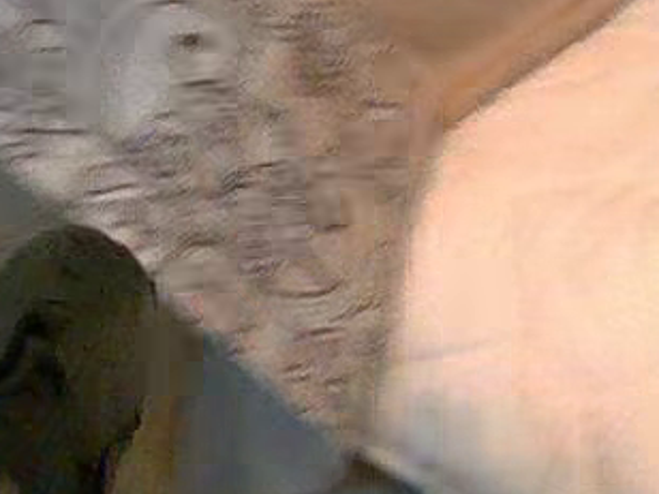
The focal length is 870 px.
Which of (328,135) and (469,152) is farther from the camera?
(469,152)

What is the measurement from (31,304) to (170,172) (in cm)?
24.0

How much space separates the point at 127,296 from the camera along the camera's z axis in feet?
0.32

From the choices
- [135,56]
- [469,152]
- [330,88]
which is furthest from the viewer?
[469,152]

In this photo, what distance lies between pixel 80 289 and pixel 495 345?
31.0 cm

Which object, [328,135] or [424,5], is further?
[424,5]

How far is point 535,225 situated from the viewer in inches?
16.74

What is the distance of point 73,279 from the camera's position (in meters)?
0.09

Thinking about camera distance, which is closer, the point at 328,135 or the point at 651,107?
the point at 328,135

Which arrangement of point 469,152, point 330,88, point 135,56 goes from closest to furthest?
1. point 135,56
2. point 330,88
3. point 469,152

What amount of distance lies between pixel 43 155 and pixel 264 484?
0.23 meters

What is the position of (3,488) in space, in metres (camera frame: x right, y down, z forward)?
(-0.025, 0.018, 0.068)

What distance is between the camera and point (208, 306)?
1.064ft

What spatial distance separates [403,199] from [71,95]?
180 mm

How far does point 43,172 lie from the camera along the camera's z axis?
11.64 inches

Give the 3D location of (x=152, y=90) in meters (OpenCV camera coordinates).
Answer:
(-0.062, -0.056, 0.313)

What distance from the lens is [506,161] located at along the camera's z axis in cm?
47.6

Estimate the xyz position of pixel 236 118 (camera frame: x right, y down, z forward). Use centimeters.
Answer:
(-3.5, -4.9, 33.2)

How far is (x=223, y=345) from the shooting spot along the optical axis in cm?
32.4

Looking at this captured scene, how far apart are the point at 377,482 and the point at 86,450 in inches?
13.71

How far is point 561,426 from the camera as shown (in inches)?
13.89

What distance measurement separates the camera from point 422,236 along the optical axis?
17.24 inches

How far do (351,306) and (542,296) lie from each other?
9.1 cm
